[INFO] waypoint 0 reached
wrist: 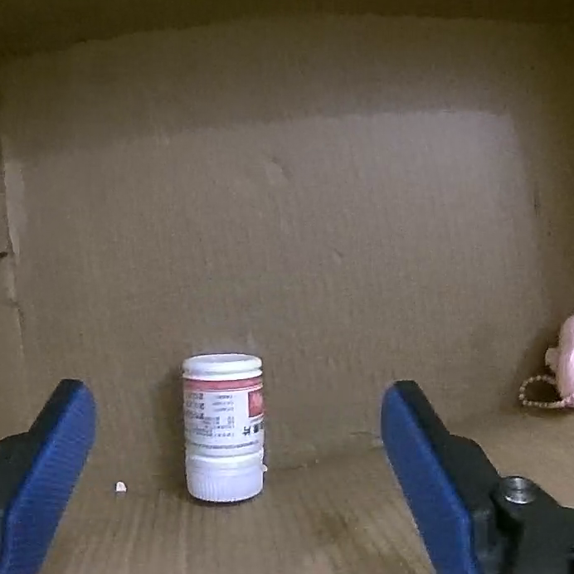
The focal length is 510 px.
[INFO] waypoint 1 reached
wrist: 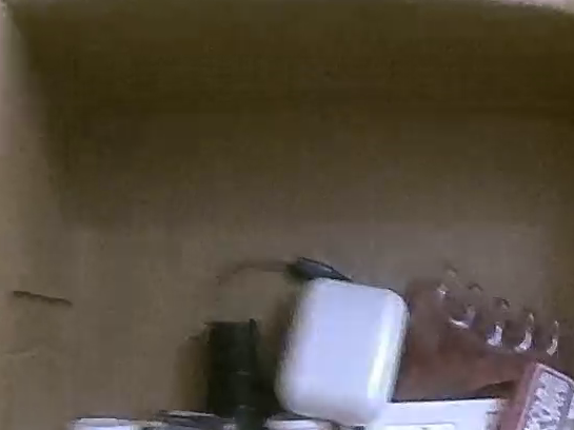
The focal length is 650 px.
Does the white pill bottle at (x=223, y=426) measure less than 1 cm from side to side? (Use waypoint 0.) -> no
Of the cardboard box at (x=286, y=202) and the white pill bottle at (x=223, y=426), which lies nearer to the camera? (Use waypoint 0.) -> the white pill bottle
